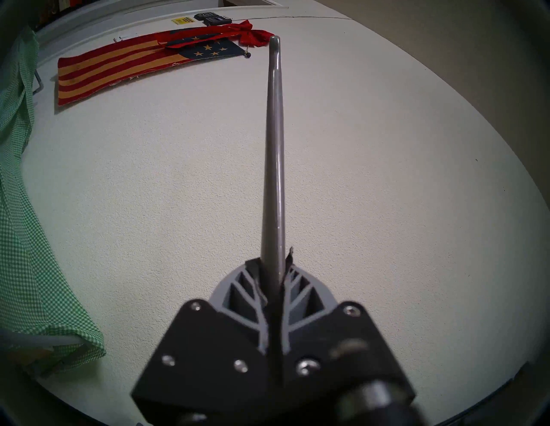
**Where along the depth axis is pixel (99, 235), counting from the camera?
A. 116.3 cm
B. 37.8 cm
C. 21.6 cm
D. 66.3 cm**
B

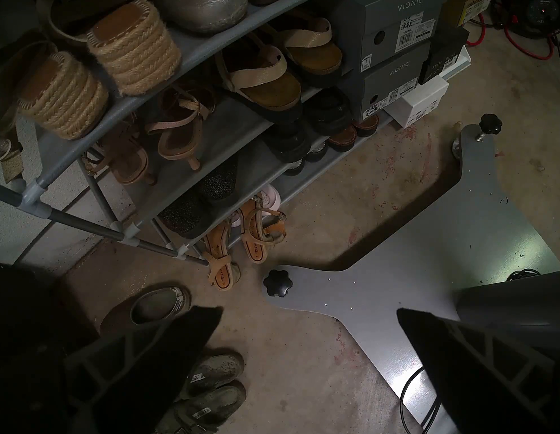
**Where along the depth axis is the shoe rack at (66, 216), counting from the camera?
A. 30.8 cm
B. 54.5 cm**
A

